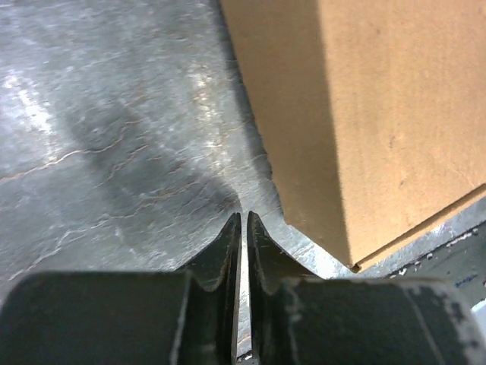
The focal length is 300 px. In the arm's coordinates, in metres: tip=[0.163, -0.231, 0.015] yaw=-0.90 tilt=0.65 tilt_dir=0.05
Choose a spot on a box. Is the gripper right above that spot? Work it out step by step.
Box: pixel (367, 90)
Spot straight below the gripper: (242, 221)
Offset right in the picture ≈ 0.025 m
Offset up in the picture ≈ 0.064 m
Picture right, in the arm's axes = (cos(yaw), sin(yaw)) = (cos(-0.90), sin(-0.90)) = (0.622, -0.783)
Picture up, in the arm's axes = (-sin(yaw), cos(yaw)) = (0.783, 0.622)
Move = offset right * picture right + offset up * picture up = 0.025 * (0.622, -0.783) + 0.064 * (0.783, 0.622) = (0.066, 0.020) m
New position = tip + move = (0.163, -0.231) + (0.066, 0.020) = (0.229, -0.211) m
Distance to move = sqrt(0.066^2 + 0.020^2) = 0.069 m
Lined up (within 0.02 m)? 0.069 >= 0.02, so no
